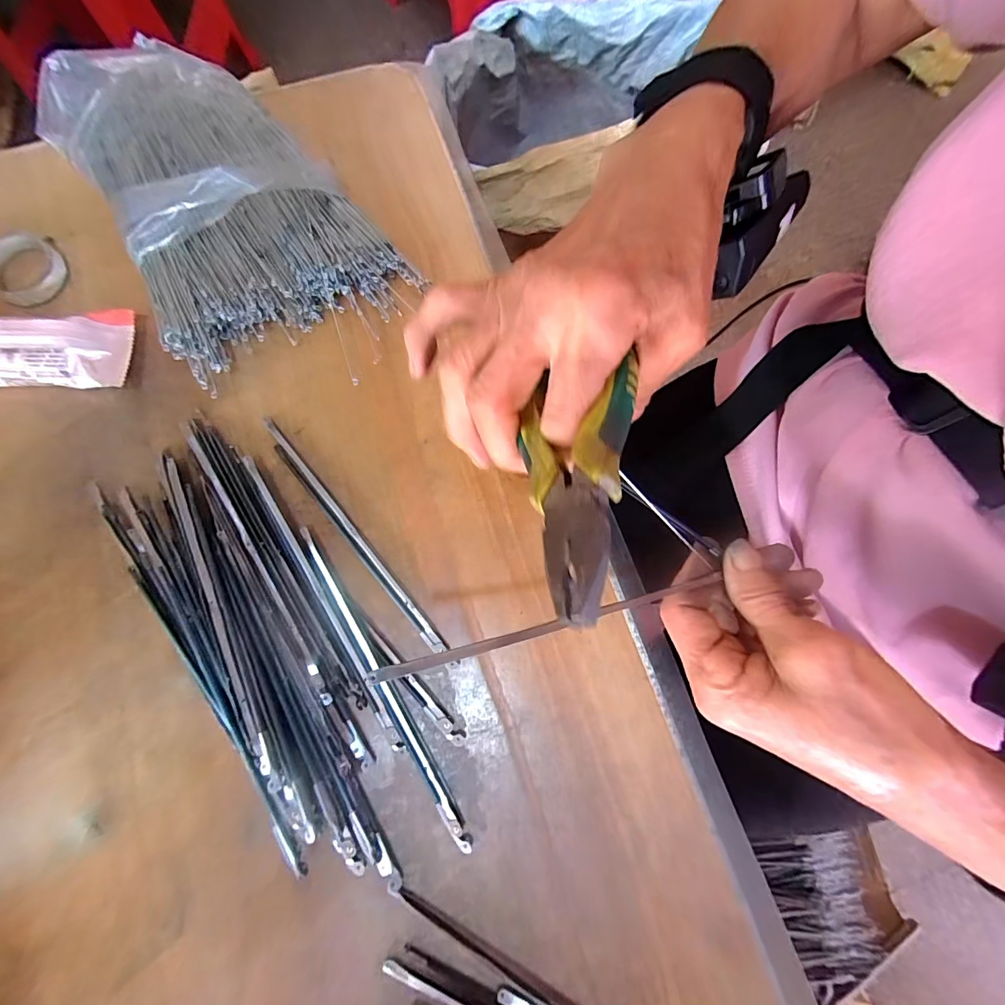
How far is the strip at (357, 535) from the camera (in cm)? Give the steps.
Edge pixels: (266, 424), (444, 652)
Real size: about 16.9 cm
Size in pixels = sqrt((444 - 266)^2 + (652 - 424)^2) = 289 px
Focal length: about 430 px
Distance from the camera = focal length * real size / size in pixels = 430 * 16.9 / 289 = 25.1 cm
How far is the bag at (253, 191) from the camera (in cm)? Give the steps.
Edge pixels: (64, 49), (305, 330)
Real size: about 23.9 cm
Size in pixels = sqrt((305 - 64)^2 + (330 - 49)^2) = 370 px
Distance from the camera = focal length * real size / size in pixels = 430 * 23.9 / 370 = 27.8 cm
